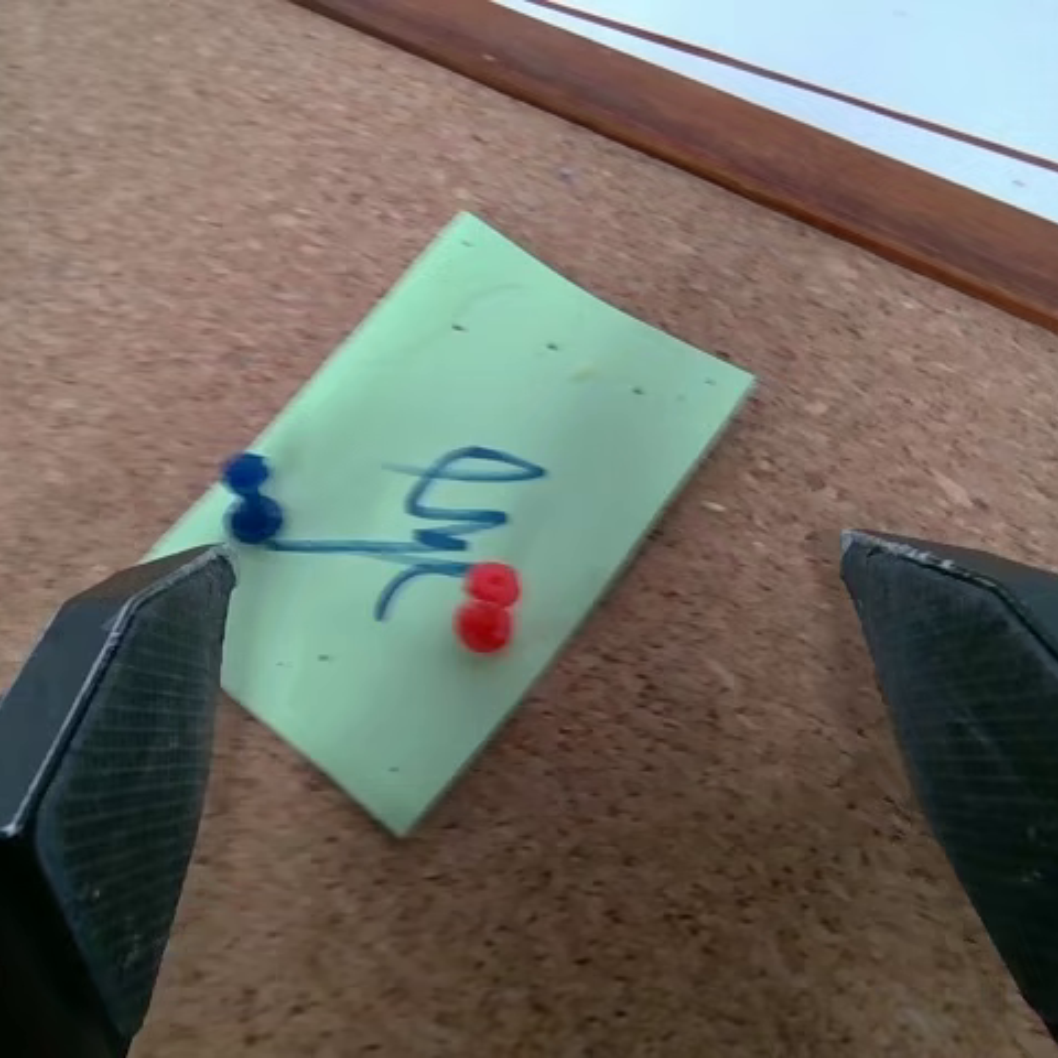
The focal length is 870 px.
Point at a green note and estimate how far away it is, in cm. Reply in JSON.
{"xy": [463, 499], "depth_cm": 11.9}
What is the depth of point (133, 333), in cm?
13.9
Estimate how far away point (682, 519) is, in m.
0.115
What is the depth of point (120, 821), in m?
0.068
